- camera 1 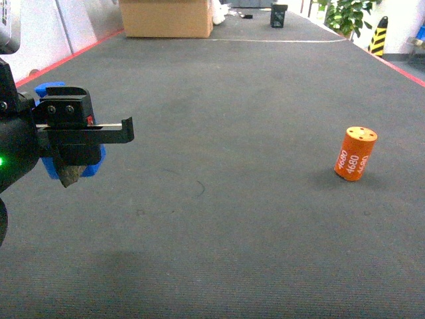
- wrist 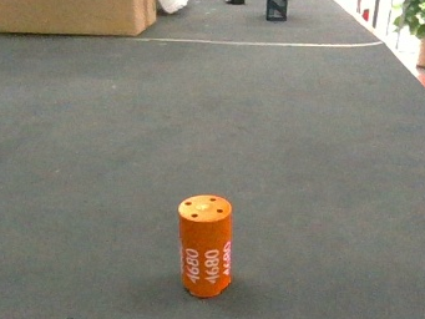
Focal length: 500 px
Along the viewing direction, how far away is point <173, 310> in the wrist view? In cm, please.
40.1 centimeters
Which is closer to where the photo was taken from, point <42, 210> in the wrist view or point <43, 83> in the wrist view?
Point <42, 210> in the wrist view
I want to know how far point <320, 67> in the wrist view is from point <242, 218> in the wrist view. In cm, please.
73.1 centimeters
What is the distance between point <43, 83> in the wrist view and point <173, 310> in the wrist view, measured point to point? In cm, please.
78.6 centimeters
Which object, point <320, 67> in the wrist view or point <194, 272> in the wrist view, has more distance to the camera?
Point <320, 67> in the wrist view
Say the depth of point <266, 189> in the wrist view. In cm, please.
61.3 centimeters
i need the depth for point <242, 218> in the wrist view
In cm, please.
54.4 centimeters
